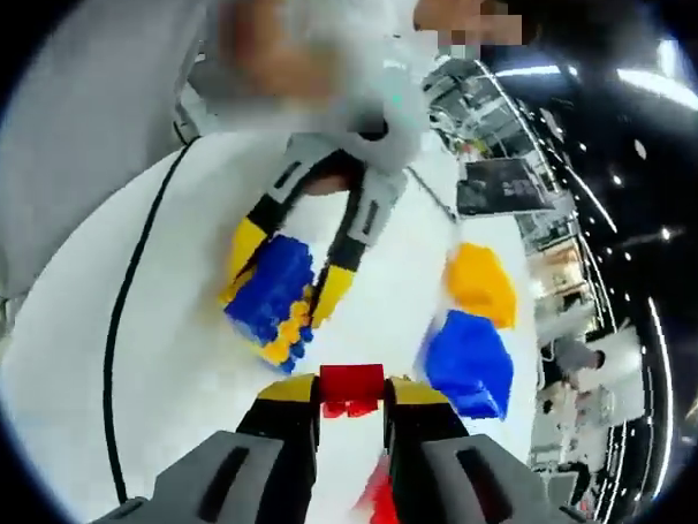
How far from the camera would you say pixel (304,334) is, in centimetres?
17.8 centimetres.
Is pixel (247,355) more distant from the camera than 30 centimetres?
No.
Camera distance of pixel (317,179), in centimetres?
18.1 centimetres.
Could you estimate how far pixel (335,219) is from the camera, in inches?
11.7 inches.
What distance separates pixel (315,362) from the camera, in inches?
8.4 inches.
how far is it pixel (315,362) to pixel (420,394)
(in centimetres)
14.6 centimetres.
